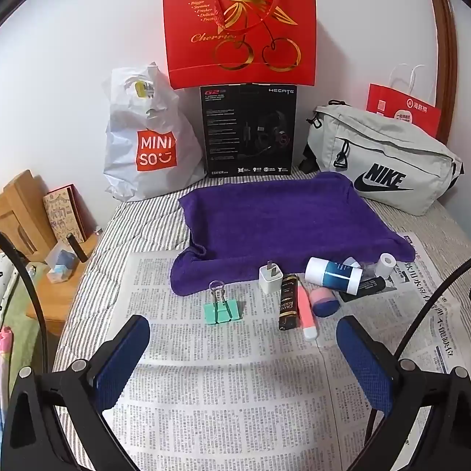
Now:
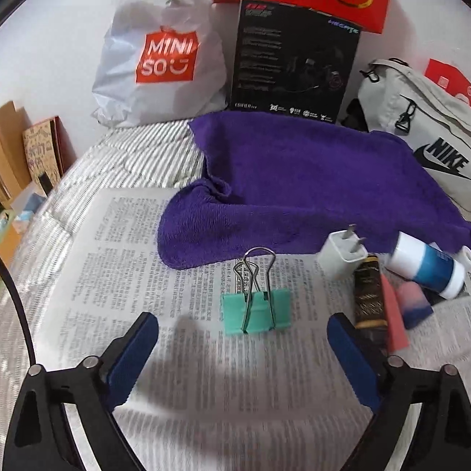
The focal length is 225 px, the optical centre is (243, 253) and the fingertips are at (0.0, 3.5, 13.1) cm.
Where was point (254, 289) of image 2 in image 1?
[220, 301]
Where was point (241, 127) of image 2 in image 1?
[214, 199]
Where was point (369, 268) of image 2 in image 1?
[289, 283]
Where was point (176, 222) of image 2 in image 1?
[179, 272]
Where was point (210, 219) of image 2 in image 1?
[195, 269]
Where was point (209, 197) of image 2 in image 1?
[194, 258]
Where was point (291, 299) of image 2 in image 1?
[241, 305]
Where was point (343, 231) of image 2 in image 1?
[266, 265]
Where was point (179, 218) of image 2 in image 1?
[180, 270]
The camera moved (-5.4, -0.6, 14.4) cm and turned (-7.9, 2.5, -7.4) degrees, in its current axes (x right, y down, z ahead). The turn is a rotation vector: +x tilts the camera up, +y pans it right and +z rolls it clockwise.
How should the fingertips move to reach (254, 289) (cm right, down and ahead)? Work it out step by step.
In image 1: (220, 301)
Lens distortion: small
Corrected for the turn = (220, 301) rotated by (7.9, -2.5, 7.4) degrees = (207, 266)
Parallax in x = 207 - 254 = -47 px
Pixels from centre = 207 - 243 = -36 px
Depth = (focal length * move right - pixels from centre * move ahead) / parallax = (225 * (-5.4) - (-36) * 14.4) / (-47) = (-1215 - (-518.4)) / (-47) = -696.6 / (-47) = 14.8 cm
Right of the camera = (x - centre x) * depth / focal length = (254 - 243) * 14.8 / 225 = 0.7 cm
Down from the camera = (y - centre y) * depth / focal length = (289 - 253) * 14.8 / 225 = 2.4 cm
Offset = (right, down, depth) - fingertips = (0.7, 2.4, 14.8) - (0.0, 3.5, 13.1) = (0.7, -1.1, 1.7) cm
If I closed now, would that point be between the fingertips? no
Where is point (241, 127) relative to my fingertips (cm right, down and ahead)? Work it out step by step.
In image 1: (214, 199)
Lens distortion: too large to triangulate
Depth: about 26.6 cm
Right of the camera: about -0.3 cm
Down from the camera: about -16.8 cm
Offset = (right, down, depth) - fingertips = (-0.3, -16.8, 26.6) - (0.0, 3.5, 13.1) = (-0.3, -20.3, 13.5) cm
If I closed now, would that point be between the fingertips? no
